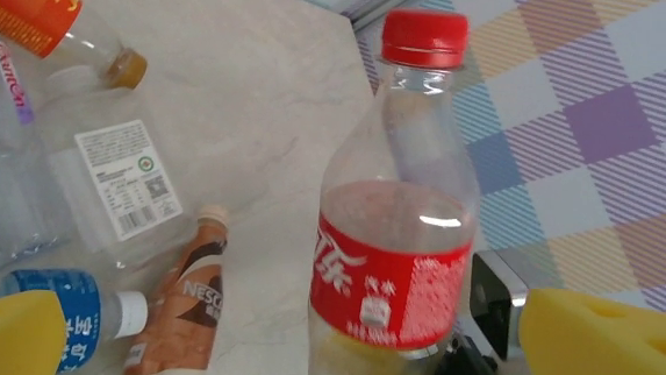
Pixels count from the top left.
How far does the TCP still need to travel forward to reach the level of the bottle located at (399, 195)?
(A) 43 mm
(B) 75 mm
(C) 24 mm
(B)
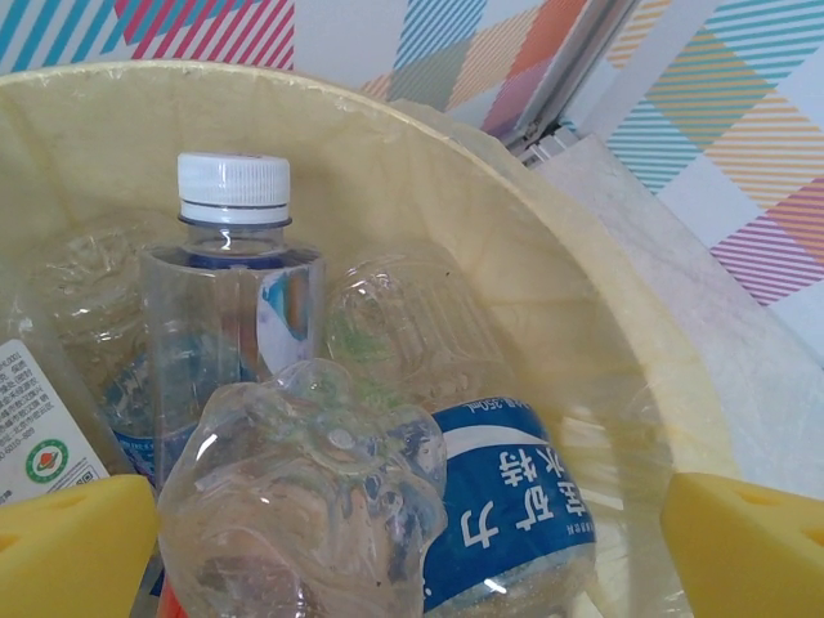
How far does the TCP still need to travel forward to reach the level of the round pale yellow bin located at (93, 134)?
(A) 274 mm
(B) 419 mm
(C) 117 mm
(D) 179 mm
(C)
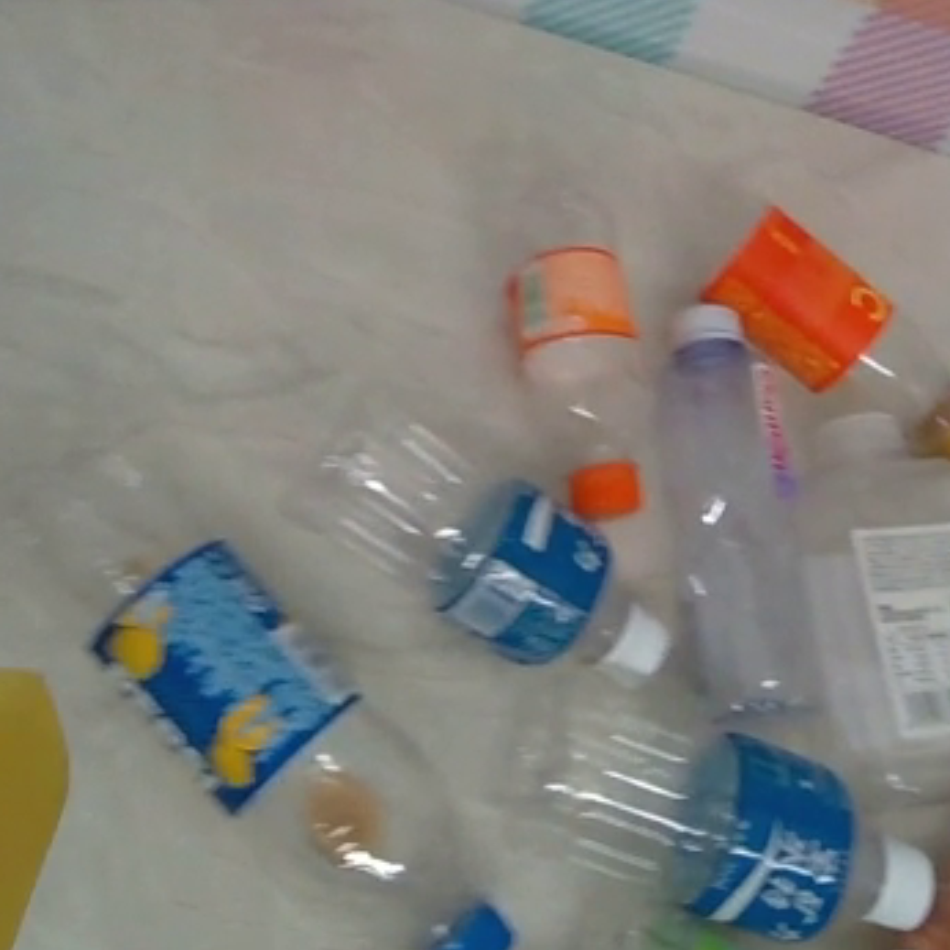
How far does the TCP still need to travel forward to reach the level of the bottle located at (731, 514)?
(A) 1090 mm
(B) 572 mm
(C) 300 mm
(C)
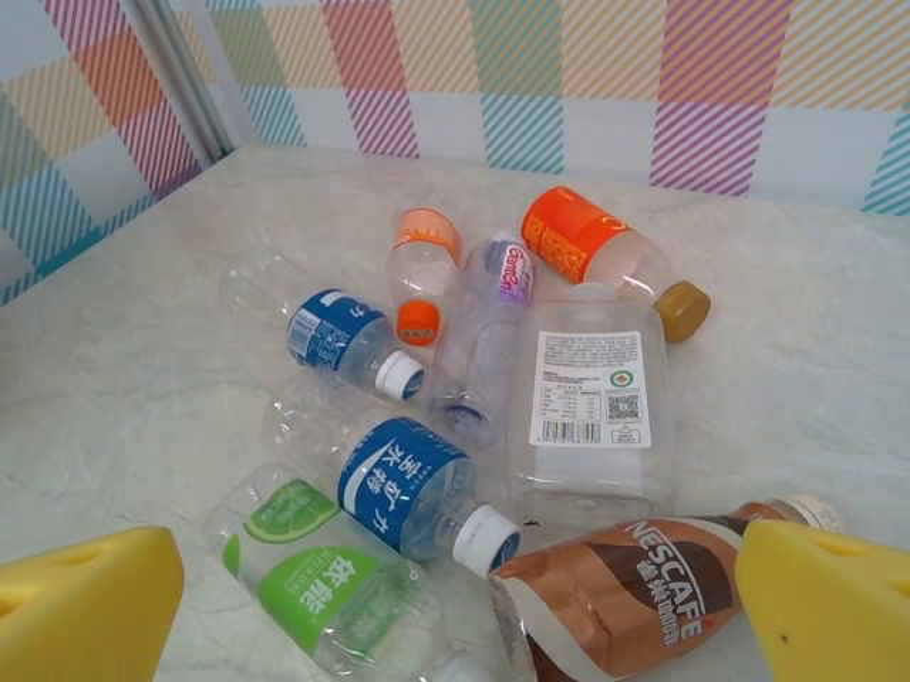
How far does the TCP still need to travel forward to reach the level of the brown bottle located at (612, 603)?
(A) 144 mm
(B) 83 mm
(B)
